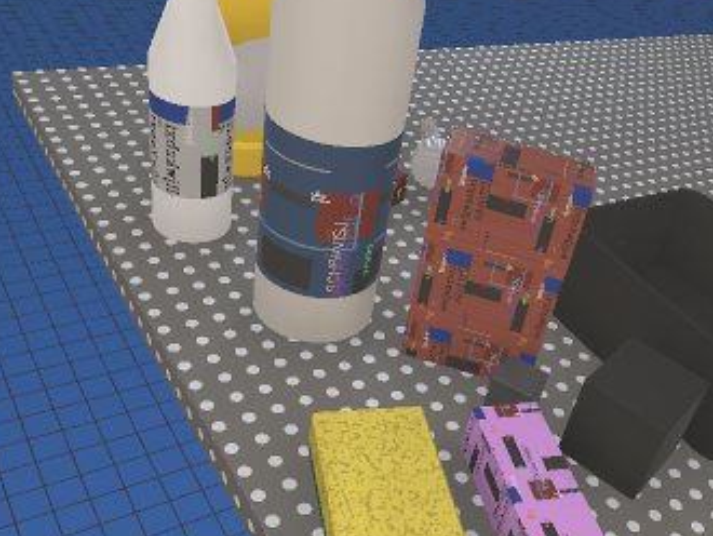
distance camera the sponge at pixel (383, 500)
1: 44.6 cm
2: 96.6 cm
1: 44.6 cm
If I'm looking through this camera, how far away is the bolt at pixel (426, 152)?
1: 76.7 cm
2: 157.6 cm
1: 76.7 cm
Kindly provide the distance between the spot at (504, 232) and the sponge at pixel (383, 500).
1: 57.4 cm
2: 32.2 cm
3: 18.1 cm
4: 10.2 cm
3: 18.1 cm
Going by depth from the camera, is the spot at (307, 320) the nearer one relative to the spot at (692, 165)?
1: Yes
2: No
1: Yes
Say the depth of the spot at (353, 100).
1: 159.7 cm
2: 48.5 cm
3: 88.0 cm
2: 48.5 cm
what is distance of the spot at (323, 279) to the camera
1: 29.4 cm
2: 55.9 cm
2: 55.9 cm
